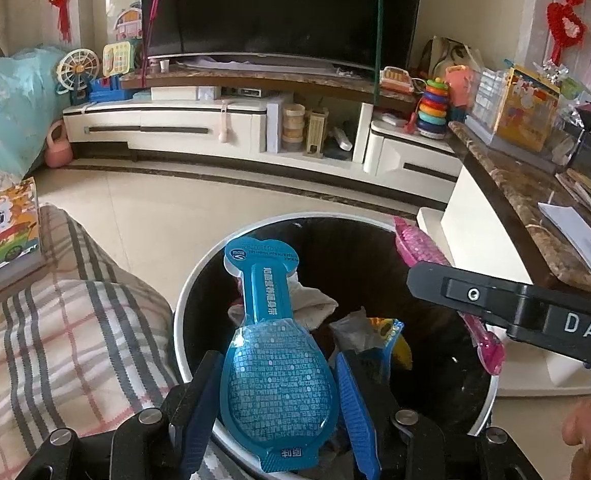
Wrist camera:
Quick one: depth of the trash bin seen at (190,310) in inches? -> 6.8 inches
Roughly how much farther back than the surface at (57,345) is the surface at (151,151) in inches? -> 48.3 inches
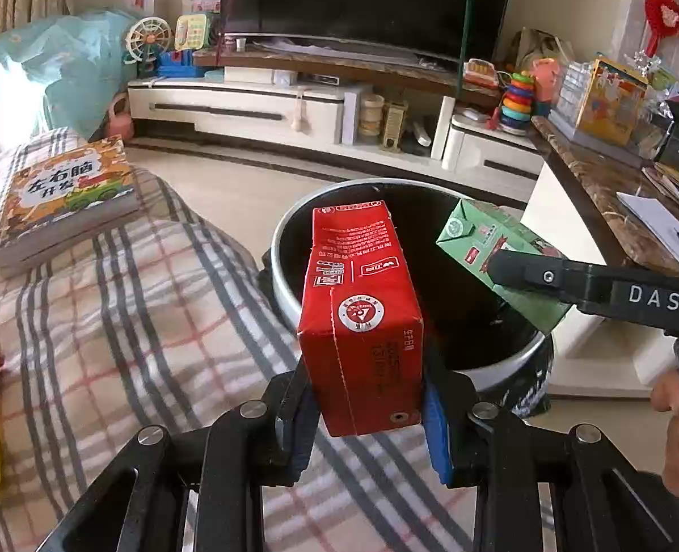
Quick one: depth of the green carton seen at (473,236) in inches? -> 7.0 inches
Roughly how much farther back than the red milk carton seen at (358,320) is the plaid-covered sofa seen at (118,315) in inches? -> 4.1 inches
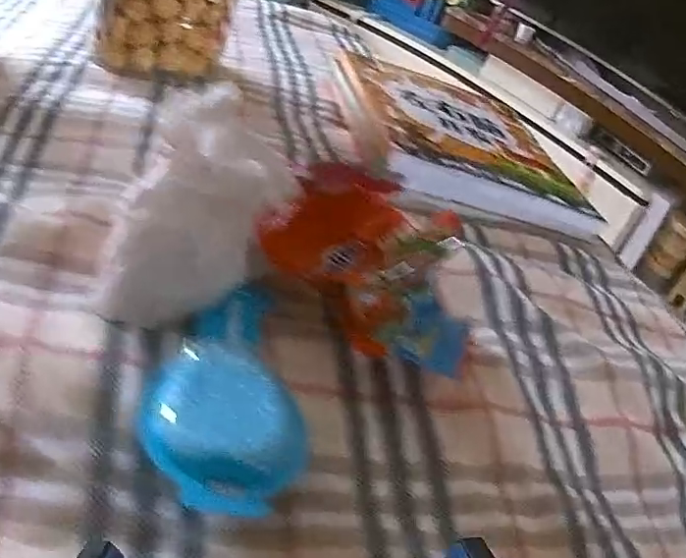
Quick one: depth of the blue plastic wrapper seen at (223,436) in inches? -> 5.8 inches
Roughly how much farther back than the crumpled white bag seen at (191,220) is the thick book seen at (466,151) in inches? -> 7.3 inches
